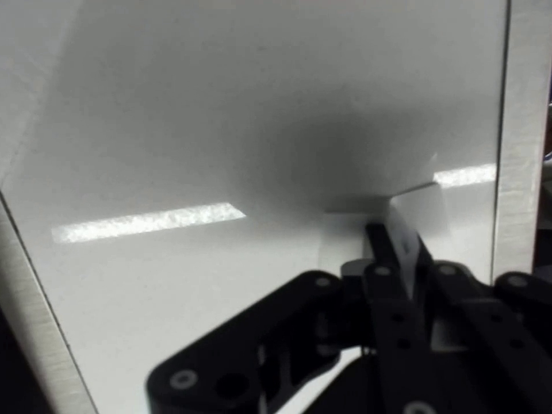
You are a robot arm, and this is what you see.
The spot at pixel (x=192, y=97) closer than the spot at pixel (x=433, y=282)? no
From this vantage point, how far off is the spot at pixel (x=204, y=264)? Roughly 6.8 in.
From this vantage point, how far off is the spot at pixel (x=180, y=290)? Estimated at 7.0 in.
quick check: the spot at pixel (x=267, y=167) or the spot at pixel (x=314, y=284) closer to cam? The spot at pixel (x=314, y=284) is closer.
Please verify whether the lens is less than 2 in from the spot at pixel (x=522, y=73). no
How far is the spot at pixel (x=180, y=290) from the spot at pixel (x=267, y=167)? It comes to 2.5 in.
